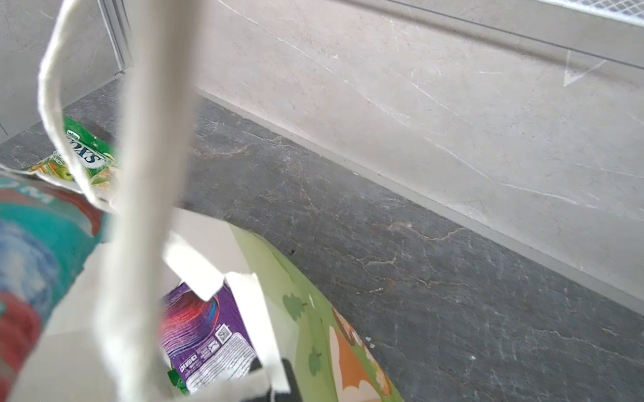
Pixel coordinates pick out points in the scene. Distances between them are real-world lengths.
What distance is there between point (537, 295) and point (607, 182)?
0.14 meters

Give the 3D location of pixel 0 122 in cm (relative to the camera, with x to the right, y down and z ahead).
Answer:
(-59.9, -13.7, 51.4)

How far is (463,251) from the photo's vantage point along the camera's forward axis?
0.46 meters

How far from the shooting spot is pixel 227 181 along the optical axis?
0.48 metres

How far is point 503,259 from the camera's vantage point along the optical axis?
46.4cm

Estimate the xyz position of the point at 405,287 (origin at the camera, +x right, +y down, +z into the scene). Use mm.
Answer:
(96, 98, 418)

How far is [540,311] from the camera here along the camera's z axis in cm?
42.7

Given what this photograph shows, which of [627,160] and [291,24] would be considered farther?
[291,24]

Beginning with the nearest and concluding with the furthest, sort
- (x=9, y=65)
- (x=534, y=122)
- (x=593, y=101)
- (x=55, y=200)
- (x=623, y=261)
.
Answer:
(x=55, y=200) < (x=593, y=101) < (x=534, y=122) < (x=623, y=261) < (x=9, y=65)

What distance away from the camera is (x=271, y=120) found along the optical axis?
580mm

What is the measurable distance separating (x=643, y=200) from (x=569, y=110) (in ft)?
0.40

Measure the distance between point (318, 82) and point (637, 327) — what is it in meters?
0.48

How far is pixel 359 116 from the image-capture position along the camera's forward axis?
501mm

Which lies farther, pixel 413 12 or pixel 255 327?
pixel 413 12

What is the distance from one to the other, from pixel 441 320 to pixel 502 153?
0.680ft

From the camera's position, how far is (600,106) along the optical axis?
36.6 cm

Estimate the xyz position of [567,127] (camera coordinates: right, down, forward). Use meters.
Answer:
(0.258, -0.075, 0.391)

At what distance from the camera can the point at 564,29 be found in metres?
0.34

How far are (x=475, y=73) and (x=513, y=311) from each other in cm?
26.3

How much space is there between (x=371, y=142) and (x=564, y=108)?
0.737ft

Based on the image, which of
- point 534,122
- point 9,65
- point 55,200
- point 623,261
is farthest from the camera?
point 9,65

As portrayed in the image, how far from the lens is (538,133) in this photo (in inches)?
15.99

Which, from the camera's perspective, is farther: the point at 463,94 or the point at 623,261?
the point at 623,261
